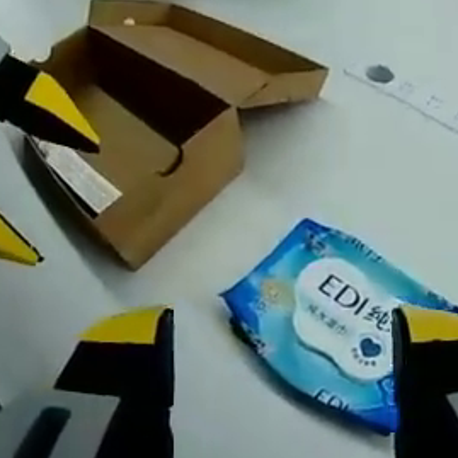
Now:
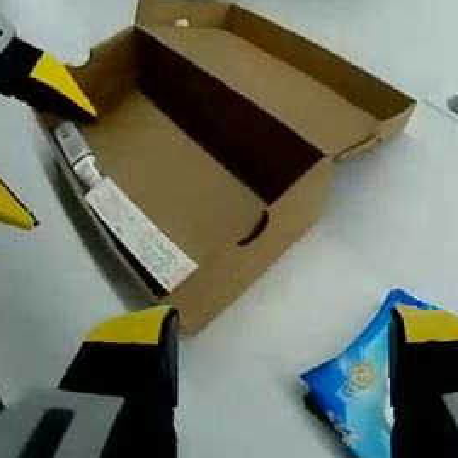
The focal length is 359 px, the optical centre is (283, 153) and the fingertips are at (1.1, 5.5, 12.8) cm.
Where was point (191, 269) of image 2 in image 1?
[116, 197]
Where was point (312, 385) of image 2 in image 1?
[228, 301]
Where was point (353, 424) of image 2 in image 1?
[266, 337]
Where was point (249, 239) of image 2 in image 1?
[168, 172]
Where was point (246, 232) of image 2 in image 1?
[164, 166]
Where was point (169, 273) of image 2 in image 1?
[104, 204]
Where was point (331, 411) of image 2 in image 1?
[244, 322]
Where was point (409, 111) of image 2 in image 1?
[319, 75]
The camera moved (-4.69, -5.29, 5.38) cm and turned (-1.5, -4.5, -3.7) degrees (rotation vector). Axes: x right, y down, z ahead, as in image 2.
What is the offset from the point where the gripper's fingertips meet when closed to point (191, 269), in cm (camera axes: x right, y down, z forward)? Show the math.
Same point in image 1: (116, 197)
Lens distortion: noticeable, but triangulation still works here
With the camera's turn undone = (116, 197) rotated by (1.5, 4.5, 3.7) degrees = (147, 177)
Disparity in y = 177 - 269 = -92 px
Pixels from centre = 177 - 153 = 24 px
Depth = (focal length * move down - pixels from centre * move ahead) / disparity = (359 * (-5.29) - 24 * 5.38) / (-92) = (-1899.11 - 129.12) / (-92) = -2028.23 / (-92) = 22.0 cm
Right of the camera ~ -6.0 cm
Down from the camera ~ 7.6 cm
Offset = (right, down, depth) - fingertips = (-6.0, 7.6, 22.0) - (1.1, 5.5, 12.8) = (-7.1, 2.1, 9.2) cm
Between the fingers? no
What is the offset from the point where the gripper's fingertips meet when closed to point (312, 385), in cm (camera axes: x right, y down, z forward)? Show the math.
Same point in image 1: (228, 301)
Lens distortion: too large to triangulate
Depth ~ 19.9 cm
Right of the camera ~ 1.9 cm
Down from the camera ~ 15.2 cm
Offset = (right, down, depth) - fingertips = (1.9, 15.2, 19.9) - (1.1, 5.5, 12.8) = (0.8, 9.7, 7.1) cm
Between the fingers? no
